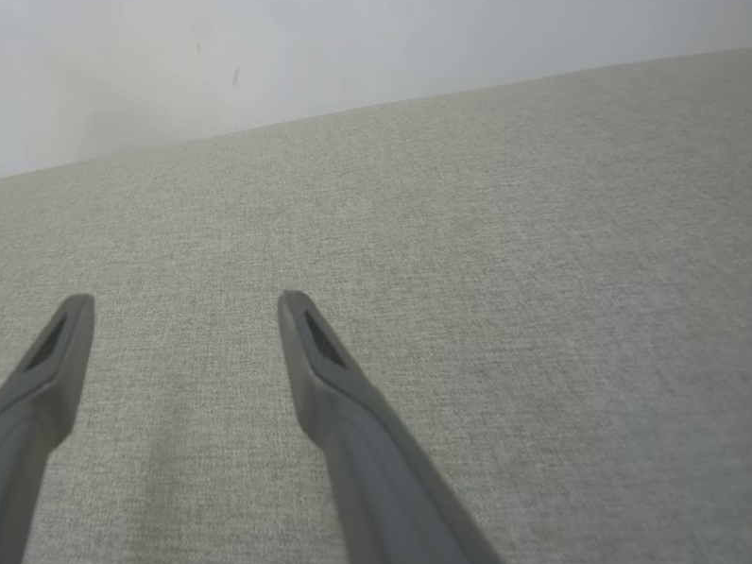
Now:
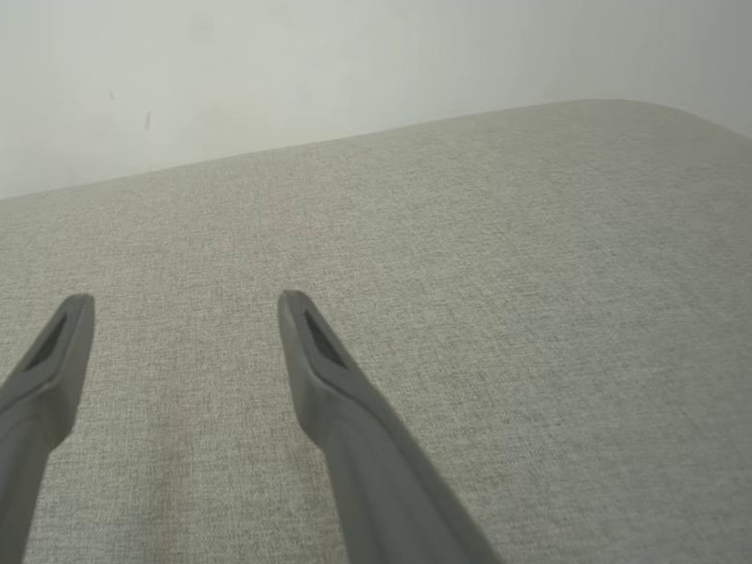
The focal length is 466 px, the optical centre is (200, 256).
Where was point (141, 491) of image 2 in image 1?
[306, 502]
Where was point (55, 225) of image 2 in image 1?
[153, 185]
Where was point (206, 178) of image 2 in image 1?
[319, 133]
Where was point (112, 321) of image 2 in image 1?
[238, 292]
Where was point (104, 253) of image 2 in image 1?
[215, 215]
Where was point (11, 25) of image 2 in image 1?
out of view
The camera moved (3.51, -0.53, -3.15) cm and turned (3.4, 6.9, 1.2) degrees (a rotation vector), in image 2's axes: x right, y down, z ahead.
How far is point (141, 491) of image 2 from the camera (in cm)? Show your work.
Match in image 1: (306, 502)
Lens distortion: small
Corrected for the turn = (306, 502) rotated by (-3.4, -6.9, -1.2) degrees = (256, 531)
Disparity in x = 256 - 141 = 115 px
Pixels from centre = 256 - 200 = 56 px
Depth = (focal length · move right - pixels from centre · move ahead) / disparity = (466 · 3.51 - 56 · (-3.15)) / 115 = (1635.66 - (-176.4)) / 115 = 1812.06 / 115 = 15.8 cm
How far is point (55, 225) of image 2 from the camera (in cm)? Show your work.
Match in image 1: (153, 185)
Lens distortion: small
Corrected for the turn = (153, 185) rotated by (-3.4, -6.9, -1.2) degrees = (95, 214)
Disparity in x = 95 - 55 = 40 px
Pixels from centre = 95 - 200 = -105 px
Depth = (focal length · move right - pixels from centre · move ahead) / disparity = (466 · 3.51 - (-105) · (-3.15)) / 40 = (1635.66 - 330.75) / 40 = 1304.91 / 40 = 32.6 cm
